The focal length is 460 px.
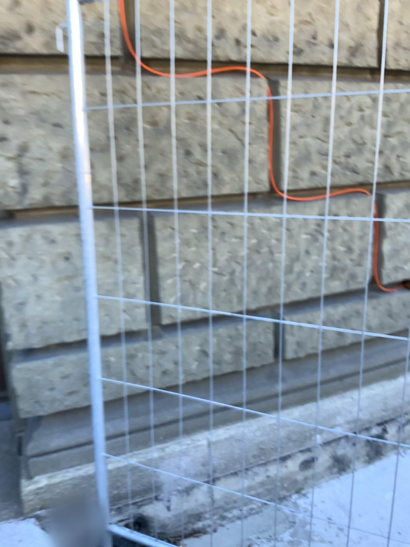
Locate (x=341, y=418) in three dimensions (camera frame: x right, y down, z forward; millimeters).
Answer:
(686, 741, 2324)

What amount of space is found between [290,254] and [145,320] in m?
0.72

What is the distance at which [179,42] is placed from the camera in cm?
170

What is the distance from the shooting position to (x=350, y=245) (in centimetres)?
221

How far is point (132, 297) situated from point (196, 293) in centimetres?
26

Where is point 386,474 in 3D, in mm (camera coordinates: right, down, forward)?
(916, 1026, 2334)

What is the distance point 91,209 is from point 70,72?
1.50 feet

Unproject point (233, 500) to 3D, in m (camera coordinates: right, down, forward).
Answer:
(0.12, 1.03, 2.08)

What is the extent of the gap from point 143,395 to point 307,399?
0.83 meters

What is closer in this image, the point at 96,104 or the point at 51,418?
the point at 96,104

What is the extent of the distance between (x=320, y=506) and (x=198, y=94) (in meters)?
1.88

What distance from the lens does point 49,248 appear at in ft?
5.49

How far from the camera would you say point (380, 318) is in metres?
2.38

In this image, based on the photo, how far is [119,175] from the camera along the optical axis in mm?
1723

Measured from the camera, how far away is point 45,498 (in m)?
1.81

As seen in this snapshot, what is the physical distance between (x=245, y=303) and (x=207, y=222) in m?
0.42

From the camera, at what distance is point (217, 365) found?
6.67 ft

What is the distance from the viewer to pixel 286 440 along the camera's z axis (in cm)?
214

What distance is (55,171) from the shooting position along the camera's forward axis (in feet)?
5.34

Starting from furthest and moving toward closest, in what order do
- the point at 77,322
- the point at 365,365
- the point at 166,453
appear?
the point at 365,365 → the point at 166,453 → the point at 77,322

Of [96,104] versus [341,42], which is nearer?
[96,104]

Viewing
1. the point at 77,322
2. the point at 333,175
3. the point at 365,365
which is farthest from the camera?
the point at 365,365

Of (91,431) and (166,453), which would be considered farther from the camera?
(166,453)
